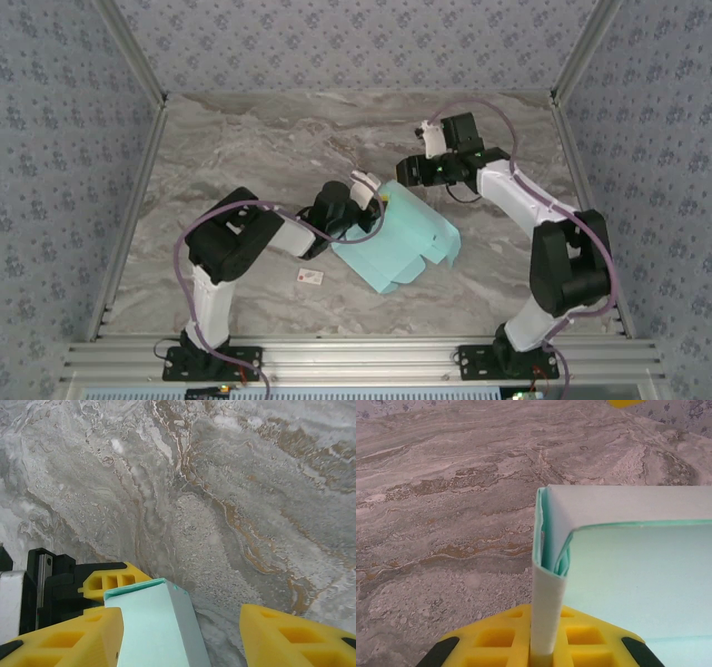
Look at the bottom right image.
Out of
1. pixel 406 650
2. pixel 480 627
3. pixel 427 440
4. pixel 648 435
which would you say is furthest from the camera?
pixel 648 435

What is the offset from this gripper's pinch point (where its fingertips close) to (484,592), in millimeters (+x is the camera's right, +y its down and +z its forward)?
(-38, 6, 59)

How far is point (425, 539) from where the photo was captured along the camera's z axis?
0.18 m

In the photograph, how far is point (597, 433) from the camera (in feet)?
1.20

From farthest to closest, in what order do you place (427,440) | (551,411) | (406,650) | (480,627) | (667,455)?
(551,411), (667,455), (427,440), (406,650), (480,627)

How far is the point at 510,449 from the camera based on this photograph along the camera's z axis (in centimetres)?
29.9

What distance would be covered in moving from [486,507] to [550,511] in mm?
152

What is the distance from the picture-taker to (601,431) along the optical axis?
373 mm

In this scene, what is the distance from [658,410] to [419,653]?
1.993ft

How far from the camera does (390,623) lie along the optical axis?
0.431 feet

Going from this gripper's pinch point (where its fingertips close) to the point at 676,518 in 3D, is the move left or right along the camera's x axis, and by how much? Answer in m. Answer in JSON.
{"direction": "right", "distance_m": 0.036}

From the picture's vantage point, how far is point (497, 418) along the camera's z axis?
36.8cm

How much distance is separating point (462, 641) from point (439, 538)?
0.14 m

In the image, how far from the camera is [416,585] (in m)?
0.15

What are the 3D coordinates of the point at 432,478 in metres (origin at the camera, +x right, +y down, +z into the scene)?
(-0.113, -0.061, 0.236)

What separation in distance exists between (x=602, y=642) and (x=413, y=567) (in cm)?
14.6

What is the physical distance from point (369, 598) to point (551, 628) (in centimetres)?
14.2

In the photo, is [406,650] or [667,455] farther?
[667,455]

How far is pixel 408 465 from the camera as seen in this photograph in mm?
248

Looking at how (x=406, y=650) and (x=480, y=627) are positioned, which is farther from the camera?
(x=406, y=650)

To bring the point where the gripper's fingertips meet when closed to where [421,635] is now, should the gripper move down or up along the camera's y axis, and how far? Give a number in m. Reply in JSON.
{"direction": "down", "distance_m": 0.025}

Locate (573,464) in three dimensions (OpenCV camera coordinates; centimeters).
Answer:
(4.8, -9.0, 28.4)

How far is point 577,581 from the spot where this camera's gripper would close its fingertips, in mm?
23

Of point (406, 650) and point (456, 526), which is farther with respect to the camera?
point (456, 526)

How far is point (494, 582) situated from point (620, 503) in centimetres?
11.7

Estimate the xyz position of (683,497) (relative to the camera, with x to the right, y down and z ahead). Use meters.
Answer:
(0.048, -0.012, 0.070)

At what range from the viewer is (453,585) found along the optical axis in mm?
152
